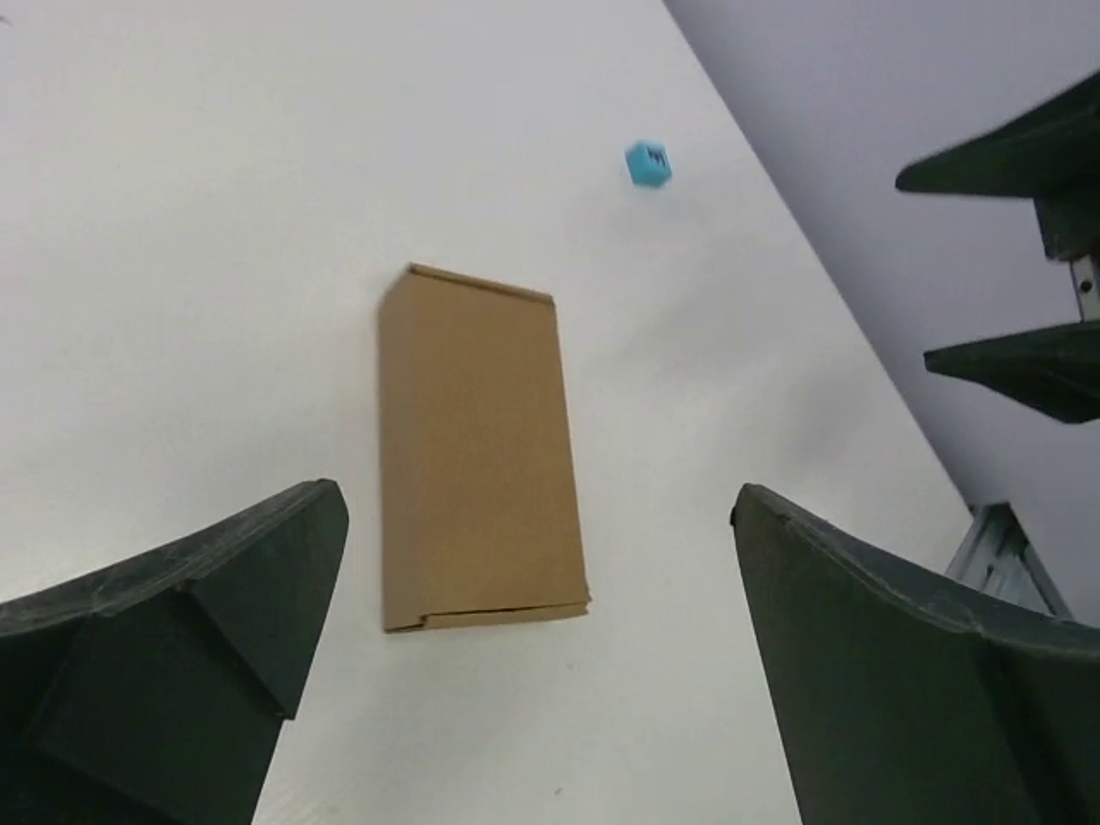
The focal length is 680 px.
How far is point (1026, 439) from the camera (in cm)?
65.3
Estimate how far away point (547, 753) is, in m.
0.358
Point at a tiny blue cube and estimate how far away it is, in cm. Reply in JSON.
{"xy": [648, 164], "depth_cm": 54.2}
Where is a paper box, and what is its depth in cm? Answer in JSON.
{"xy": [478, 451], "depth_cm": 33.4}
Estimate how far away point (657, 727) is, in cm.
39.9
